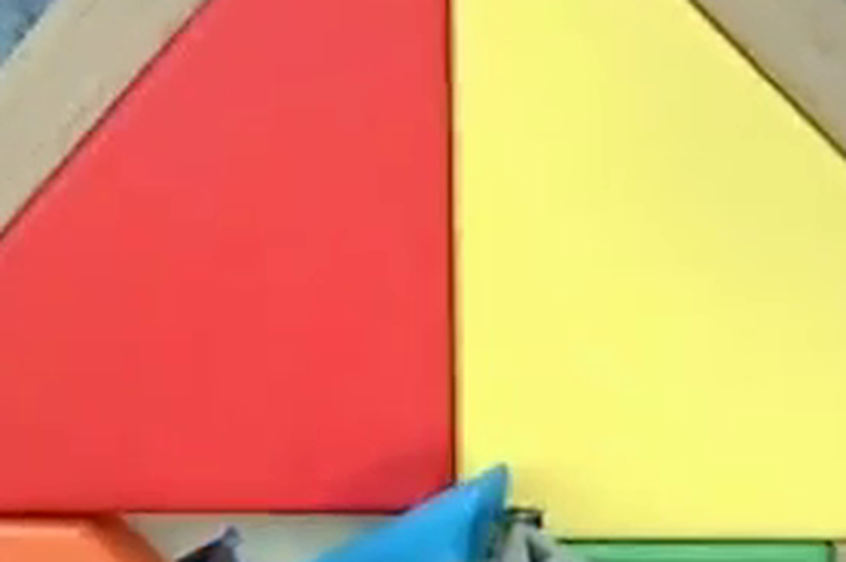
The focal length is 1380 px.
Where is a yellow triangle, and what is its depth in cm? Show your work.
Pixel: (722, 346)
Edges: (510, 465), (832, 147)
Span in the image = sqrt((832 - 510)^2 + (465 - 147)^2) = 453 px
Actual span: about 3.9 cm
Depth = focal length * actual span / span in the image = 1380 * 3.9 / 453 = 11.9 cm
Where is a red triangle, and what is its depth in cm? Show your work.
Pixel: (206, 328)
Edges: (103, 122), (450, 425)
Span in the image = sqrt((450 - 103)^2 + (425 - 122)^2) = 461 px
Actual span: about 4.2 cm
Depth = focal length * actual span / span in the image = 1380 * 4.2 / 461 = 12.6 cm
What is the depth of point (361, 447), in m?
0.129
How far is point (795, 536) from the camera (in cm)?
12.6
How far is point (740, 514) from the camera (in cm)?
12.6
